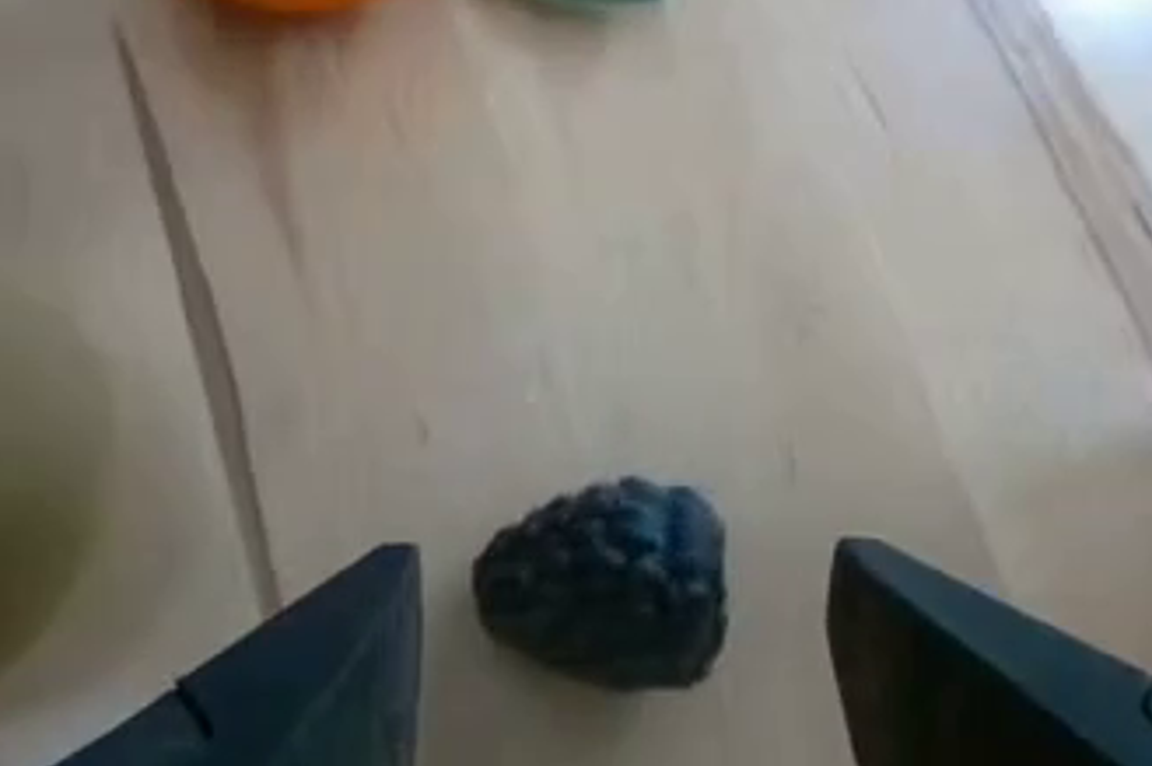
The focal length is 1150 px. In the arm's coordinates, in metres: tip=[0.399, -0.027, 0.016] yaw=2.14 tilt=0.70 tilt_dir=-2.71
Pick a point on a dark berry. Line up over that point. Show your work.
Dark berry: at (604, 582)
Spot straight below the gripper: (632, 620)
Error right in the picture ≈ -0.004 m
Error up in the picture ≈ 0.004 m
Picture right, in the arm's axes = (cos(yaw), sin(yaw)) = (cos(2.14), sin(2.14)) = (-0.539, 0.842)
Picture up, in the arm's axes = (-sin(yaw), cos(yaw)) = (-0.842, -0.539)
Move = error right × picture right + error up × picture up = -0.004 × (-0.539, 0.842) + 0.004 × (-0.842, -0.539) = (-0.001, -0.006) m
Target = tip + move = (0.399, -0.027) + (-0.001, -0.006) = (0.398, -0.033) m
Length of the move = √((-0.001)² + (-0.006)²) = 0.006 m
Already lined up (within 0.02 m)? 0.006 < 0.02, so yes
